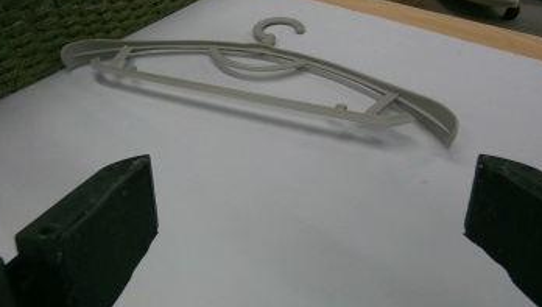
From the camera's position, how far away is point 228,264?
0.727 ft

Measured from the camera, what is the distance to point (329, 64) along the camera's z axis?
0.344 metres

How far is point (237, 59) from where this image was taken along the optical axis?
383 mm

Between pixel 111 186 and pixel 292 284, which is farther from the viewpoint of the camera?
pixel 292 284

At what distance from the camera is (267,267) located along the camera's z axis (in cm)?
21.8

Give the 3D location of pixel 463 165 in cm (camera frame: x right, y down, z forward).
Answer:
(15.0, 1.0, 25.9)

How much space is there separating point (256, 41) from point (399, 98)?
0.194 m

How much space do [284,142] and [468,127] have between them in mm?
159

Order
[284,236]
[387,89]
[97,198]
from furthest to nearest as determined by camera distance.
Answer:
[387,89] > [284,236] > [97,198]

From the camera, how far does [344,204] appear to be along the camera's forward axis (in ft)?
0.802

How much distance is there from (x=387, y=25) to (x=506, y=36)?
15.3 centimetres

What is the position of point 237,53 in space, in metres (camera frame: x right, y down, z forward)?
(-0.038, -0.115, 0.390)

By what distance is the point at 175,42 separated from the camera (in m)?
0.401

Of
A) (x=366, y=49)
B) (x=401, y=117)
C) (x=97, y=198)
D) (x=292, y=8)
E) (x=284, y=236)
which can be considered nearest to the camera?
(x=97, y=198)

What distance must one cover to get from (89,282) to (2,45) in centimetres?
39.0

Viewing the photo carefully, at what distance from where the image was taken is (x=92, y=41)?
1.283ft

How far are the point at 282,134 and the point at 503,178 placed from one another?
22.5cm

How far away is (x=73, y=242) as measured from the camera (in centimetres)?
6.2

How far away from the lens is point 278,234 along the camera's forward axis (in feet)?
0.764

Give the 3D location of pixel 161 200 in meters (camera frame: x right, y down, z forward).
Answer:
(-0.083, 0.035, 0.260)

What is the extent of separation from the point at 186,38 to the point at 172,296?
32.3cm

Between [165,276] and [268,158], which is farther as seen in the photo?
[268,158]

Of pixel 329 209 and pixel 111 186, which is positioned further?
pixel 329 209
